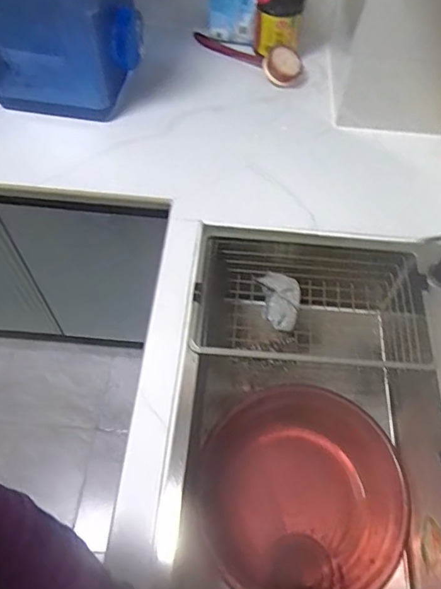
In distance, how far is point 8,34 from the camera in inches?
37.48

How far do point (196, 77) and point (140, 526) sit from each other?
0.837 metres

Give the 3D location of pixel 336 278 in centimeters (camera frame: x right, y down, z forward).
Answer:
(21.0, -2.9, 86.4)

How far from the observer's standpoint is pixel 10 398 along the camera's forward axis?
1.519 m

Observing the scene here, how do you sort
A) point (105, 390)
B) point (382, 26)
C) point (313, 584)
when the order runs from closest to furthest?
point (313, 584)
point (382, 26)
point (105, 390)

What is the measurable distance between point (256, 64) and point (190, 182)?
1.023ft

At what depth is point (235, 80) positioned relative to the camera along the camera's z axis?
998 mm

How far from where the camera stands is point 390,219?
1023 mm

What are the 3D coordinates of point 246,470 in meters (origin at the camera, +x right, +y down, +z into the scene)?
(0.048, 0.302, 0.852)

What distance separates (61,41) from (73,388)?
95.6cm

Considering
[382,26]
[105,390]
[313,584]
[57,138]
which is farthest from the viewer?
[105,390]

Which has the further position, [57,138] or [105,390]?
[105,390]

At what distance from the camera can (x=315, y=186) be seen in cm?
105.5

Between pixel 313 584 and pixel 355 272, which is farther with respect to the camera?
pixel 355 272

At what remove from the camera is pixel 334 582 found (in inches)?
28.74

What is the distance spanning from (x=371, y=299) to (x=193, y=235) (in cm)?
34.0

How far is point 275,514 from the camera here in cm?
81.6

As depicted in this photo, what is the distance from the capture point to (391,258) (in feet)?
2.694

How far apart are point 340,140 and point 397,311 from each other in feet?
1.229

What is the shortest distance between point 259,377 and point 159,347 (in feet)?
0.810

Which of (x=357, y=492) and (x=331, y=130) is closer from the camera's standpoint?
(x=357, y=492)

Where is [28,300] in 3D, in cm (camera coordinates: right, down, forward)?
(-75.9, 2.1, 199.9)

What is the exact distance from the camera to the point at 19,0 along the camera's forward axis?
862mm
